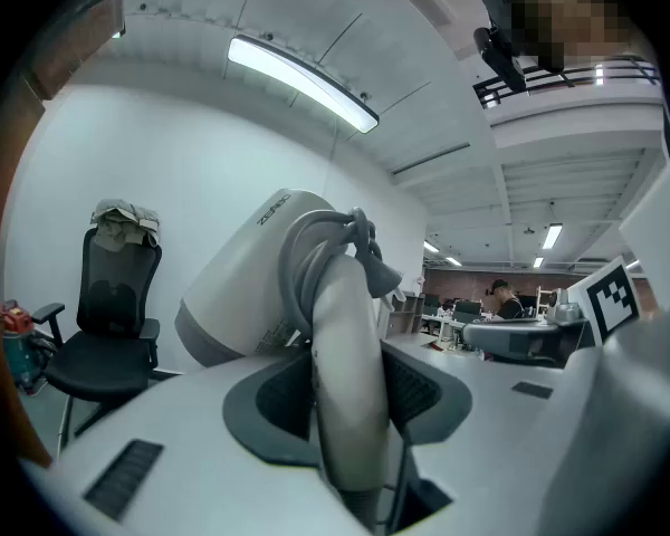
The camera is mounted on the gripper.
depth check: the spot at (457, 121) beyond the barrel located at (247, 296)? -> Yes.
